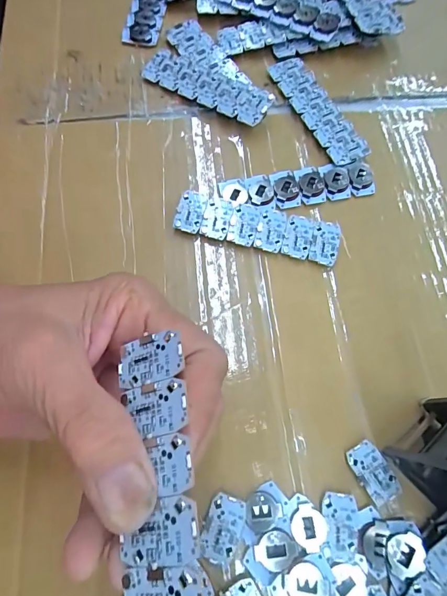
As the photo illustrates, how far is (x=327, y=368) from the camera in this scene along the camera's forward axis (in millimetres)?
228

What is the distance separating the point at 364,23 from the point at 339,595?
37.8 cm

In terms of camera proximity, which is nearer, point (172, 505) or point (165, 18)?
point (172, 505)

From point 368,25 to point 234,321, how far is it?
0.845 feet

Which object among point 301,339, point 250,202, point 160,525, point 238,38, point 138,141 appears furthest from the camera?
point 238,38

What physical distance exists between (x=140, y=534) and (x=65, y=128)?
281 millimetres

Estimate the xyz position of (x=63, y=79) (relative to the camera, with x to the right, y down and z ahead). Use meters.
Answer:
(-0.128, -0.175, 0.303)

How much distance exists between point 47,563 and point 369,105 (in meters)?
0.368

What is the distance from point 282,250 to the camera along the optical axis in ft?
0.807

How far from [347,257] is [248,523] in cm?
16.7

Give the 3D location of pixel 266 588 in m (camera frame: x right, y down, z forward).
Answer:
(0.020, 0.137, 0.180)

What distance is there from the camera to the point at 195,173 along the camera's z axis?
26.8cm

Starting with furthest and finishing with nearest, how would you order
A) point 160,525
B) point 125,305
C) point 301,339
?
point 301,339
point 125,305
point 160,525

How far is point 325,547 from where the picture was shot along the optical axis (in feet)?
0.609

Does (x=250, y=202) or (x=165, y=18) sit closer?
(x=250, y=202)

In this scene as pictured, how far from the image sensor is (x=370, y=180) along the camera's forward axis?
267mm

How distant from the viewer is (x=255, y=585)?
0.181 metres

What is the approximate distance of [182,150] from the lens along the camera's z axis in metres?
0.279

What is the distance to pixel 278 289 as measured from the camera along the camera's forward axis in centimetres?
23.9

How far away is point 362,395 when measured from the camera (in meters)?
0.224

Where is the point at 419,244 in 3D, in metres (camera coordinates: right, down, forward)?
(0.130, -0.035, 0.252)

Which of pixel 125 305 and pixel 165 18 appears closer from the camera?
pixel 125 305
